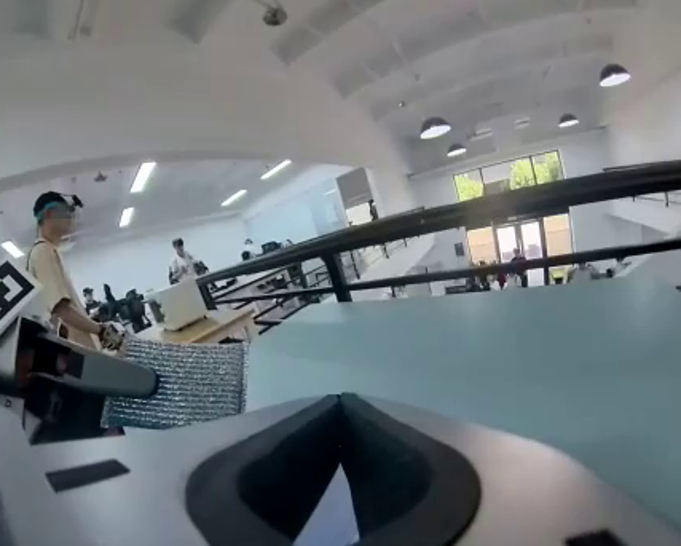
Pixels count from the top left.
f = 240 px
I'm trying to figure out if point (281, 185) or point (291, 146) is closer to the camera. Which?
Answer:
point (291, 146)
Would you say point (358, 230) is behind point (166, 209), depth-wise, from the camera's view?
Answer:
no
In this image, is point (334, 222) over 40 feet away from the camera?
Answer:
no
Please tell me the depth of point (399, 125) as seen from the camera. [feet]
Answer:
17.6
Tell me the distance from the viewpoint to point (421, 157). [feet]
Answer:
20.1
How far do you reckon point (399, 125) is from point (281, 185)? [feet]
Answer:
11.0
